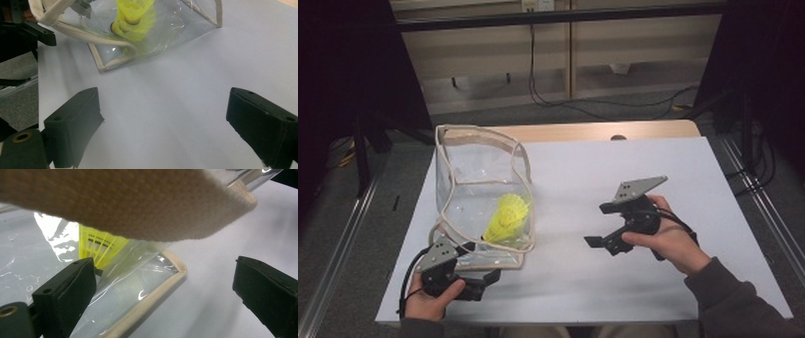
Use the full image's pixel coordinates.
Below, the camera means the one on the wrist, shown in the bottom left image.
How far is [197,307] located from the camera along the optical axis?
6.02 inches

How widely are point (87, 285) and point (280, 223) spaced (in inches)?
14.41

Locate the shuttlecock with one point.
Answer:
[100,245]

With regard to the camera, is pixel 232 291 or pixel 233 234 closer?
pixel 232 291

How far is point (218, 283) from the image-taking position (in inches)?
6.97

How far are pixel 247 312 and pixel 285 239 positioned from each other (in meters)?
0.189

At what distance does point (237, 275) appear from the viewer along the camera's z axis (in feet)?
0.276

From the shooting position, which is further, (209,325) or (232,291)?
(232,291)

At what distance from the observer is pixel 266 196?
38.0 cm

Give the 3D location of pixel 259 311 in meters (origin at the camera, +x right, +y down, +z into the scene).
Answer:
(0.053, 0.027, 0.072)

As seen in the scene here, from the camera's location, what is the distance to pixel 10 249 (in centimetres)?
17.2

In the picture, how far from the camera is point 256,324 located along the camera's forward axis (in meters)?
0.149

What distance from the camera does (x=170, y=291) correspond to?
16.0 centimetres

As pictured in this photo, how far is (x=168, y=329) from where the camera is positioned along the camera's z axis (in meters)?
0.135

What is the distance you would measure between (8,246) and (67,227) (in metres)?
0.067

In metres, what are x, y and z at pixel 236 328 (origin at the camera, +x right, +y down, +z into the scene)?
(0.083, 0.071, 0.143)

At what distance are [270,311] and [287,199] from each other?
18.18 inches

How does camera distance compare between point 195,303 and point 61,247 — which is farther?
point 61,247
